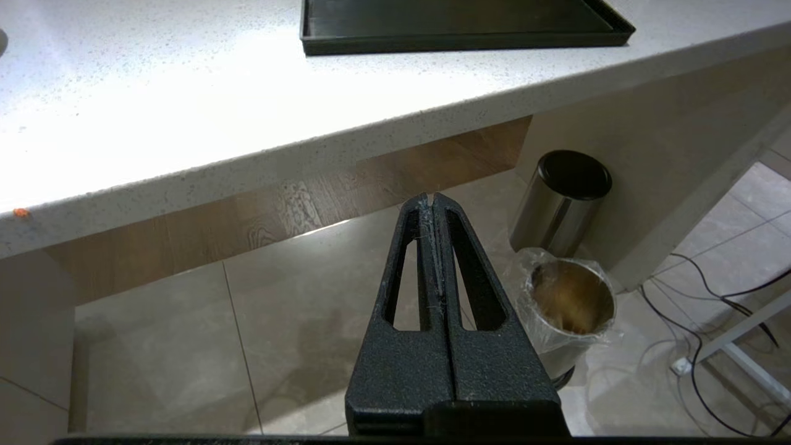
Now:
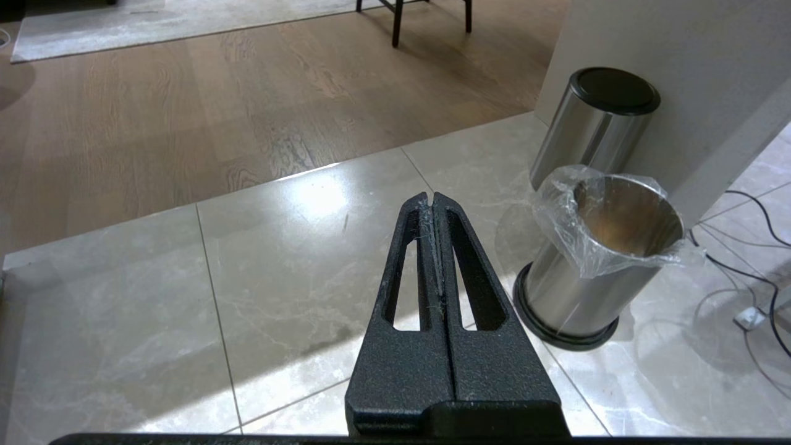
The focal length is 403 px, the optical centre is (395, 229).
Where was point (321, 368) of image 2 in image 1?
[331, 409]
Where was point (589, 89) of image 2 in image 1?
[552, 173]
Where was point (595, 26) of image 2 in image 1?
[562, 110]
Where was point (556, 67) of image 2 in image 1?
[532, 137]
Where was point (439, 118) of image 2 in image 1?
[431, 176]
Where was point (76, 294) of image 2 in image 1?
[128, 346]
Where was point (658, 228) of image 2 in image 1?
[599, 304]
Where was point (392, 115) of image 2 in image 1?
[389, 173]
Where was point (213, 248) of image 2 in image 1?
[239, 303]
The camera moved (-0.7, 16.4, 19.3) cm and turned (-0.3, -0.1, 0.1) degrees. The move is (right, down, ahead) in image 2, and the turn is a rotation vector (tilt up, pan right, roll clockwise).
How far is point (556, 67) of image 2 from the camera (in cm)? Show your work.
Match in image 1: (532, 137)
Lens distortion: small
Corrected for the turn = (532, 137) rotated by (0.3, 0.1, -0.1) degrees = (533, 134)
Shift in y = 134 - 67 = 67 px
Pixels from centre = 134 - 229 = -95 px
Depth = (focal length * move down - pixels from centre * move ahead) / shift = (403 * 16.4 - (-95) * 19.3) / 67 = (6609.2 - (-1833.5)) / 67 = 8442.7 / 67 = 126.0 cm
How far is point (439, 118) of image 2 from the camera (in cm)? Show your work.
Match in image 1: (431, 176)
Lens distortion: small
Corrected for the turn = (431, 176) rotated by (0.3, 0.1, -0.1) degrees = (432, 174)
Shift in y = 174 - 118 = 56 px
Pixels from centre = 174 - 229 = -55 px
Depth = (focal length * move down - pixels from centre * move ahead) / shift = (403 * 16.4 - (-55) * 19.3) / 56 = (6609.2 - (-1061.5)) / 56 = 7670.7 / 56 = 137.0 cm
